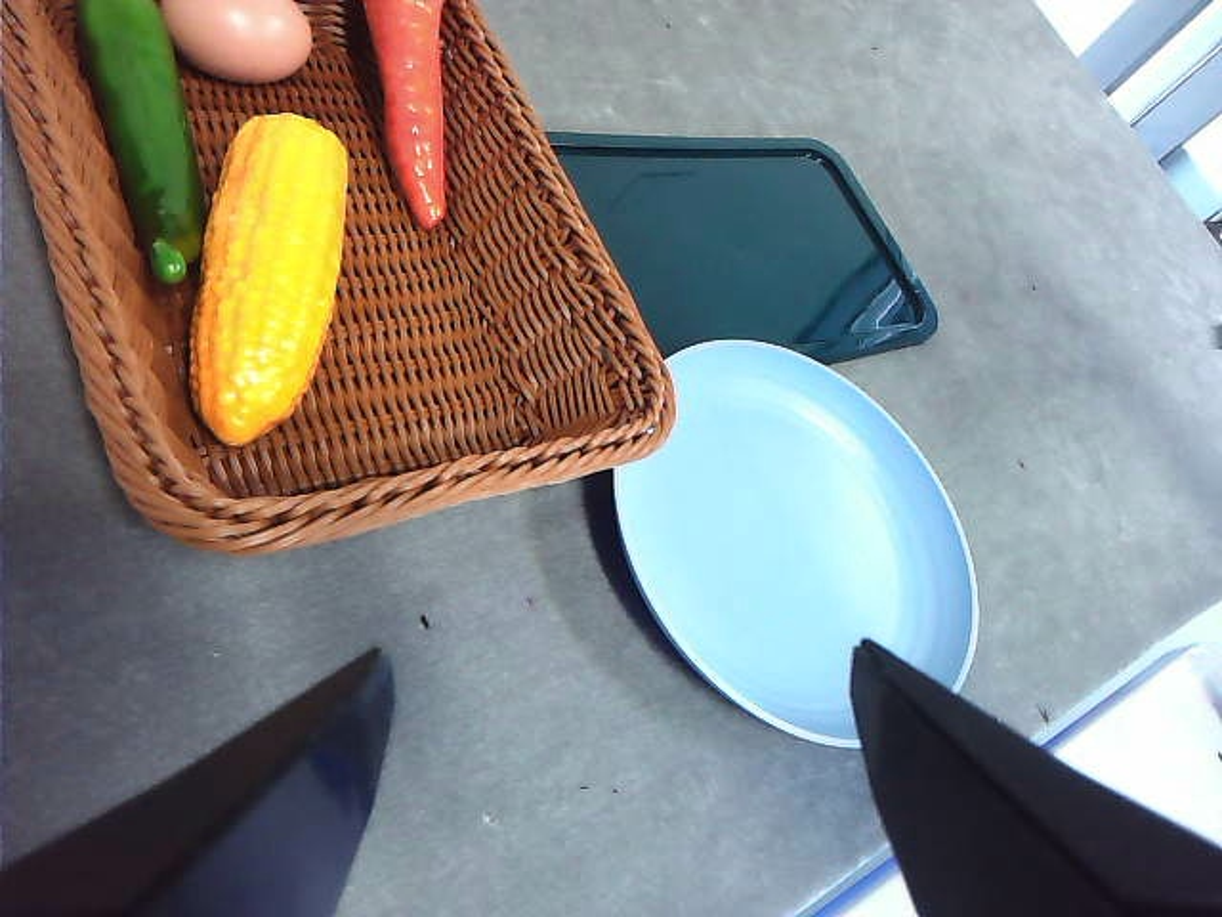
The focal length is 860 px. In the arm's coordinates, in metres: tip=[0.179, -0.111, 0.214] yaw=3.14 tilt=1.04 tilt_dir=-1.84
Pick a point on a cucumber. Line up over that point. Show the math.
Cucumber: at (144, 125)
Spot straight below the gripper: (367, 901)
Gap right in the image ≈ -0.135 m
Gap up in the image ≈ 0.244 m
Image right, in the arm's axes = (cos(yaw), sin(yaw)) = (cos(3.14), sin(3.14)) = (-1.000, 0.002)
Image up, in the arm's axes = (-sin(yaw), cos(yaw)) = (-0.002, -1.000)
Move = gap right × image right + gap up × image up = -0.135 × (-1.000, 0.002) + 0.244 × (-0.002, -1.000) = (0.135, -0.244) m
Target = tip + move = (0.179, -0.111) + (0.135, -0.244) = (0.314, -0.355) m
Length of the move = √(0.135² + (-0.244)²) = 0.279 m
Already lined up (within 0.02 m)? 0.279 ≥ 0.02, so no
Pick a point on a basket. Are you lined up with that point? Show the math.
Basket: at (554, 325)
Spot straight below the gripper: (367, 901)
Gap right in the image ≈ 0.033 m
Gap up in the image ≈ 0.216 m
Image right, in the arm's axes = (cos(yaw), sin(yaw)) = (cos(3.14), sin(3.14)) = (-1.000, 0.002)
Image up, in the arm's axes = (-sin(yaw), cos(yaw)) = (-0.002, -1.000)
Move = gap right × image right + gap up × image up = 0.033 × (-1.000, 0.002) + 0.216 × (-0.002, -1.000) = (-0.033, -0.216) m
Target = tip + move = (0.179, -0.111) + (-0.033, -0.216) = (0.146, -0.327) m
Length of the move = √((-0.033)² + (-0.216)²) = 0.219 m
Lined up (within 0.02 m)? 0.219 ≥ 0.02, so no
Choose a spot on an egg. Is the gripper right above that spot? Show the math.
Egg: at (237, 33)
Spot straight below the gripper: (367, 901)
Gap right in the image ≈ -0.117 m
Gap up in the image ≈ 0.305 m
Image right, in the arm's axes = (cos(yaw), sin(yaw)) = (cos(3.14), sin(3.14)) = (-1.000, 0.002)
Image up, in the arm's axes = (-sin(yaw), cos(yaw)) = (-0.002, -1.000)
Move = gap right × image right + gap up × image up = -0.117 × (-1.000, 0.002) + 0.305 × (-0.002, -1.000) = (0.116, -0.305) m
Target = tip + move = (0.179, -0.111) + (0.116, -0.305) = (0.295, -0.416) m
Length of the move = √(0.116² + (-0.305)²) = 0.326 m
Lined up (within 0.02 m)? 0.326 ≥ 0.02, so no
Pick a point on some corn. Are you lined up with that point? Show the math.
Corn: at (268, 276)
Spot straight below the gripper: (367, 901)
Gap right in the image ≈ -0.077 m
Gap up in the image ≈ 0.176 m
Image right, in the arm's axes = (cos(yaw), sin(yaw)) = (cos(3.14), sin(3.14)) = (-1.000, 0.002)
Image up, in the arm's axes = (-sin(yaw), cos(yaw)) = (-0.002, -1.000)
Move = gap right × image right + gap up × image up = -0.077 × (-1.000, 0.002) + 0.176 × (-0.002, -1.000) = (0.077, -0.176) m
Target = tip + move = (0.179, -0.111) + (0.077, -0.176) = (0.256, -0.287) m
Length of the move = √(0.077² + (-0.176)²) = 0.192 m
Lined up (within 0.02 m)? 0.192 ≥ 0.02, so no
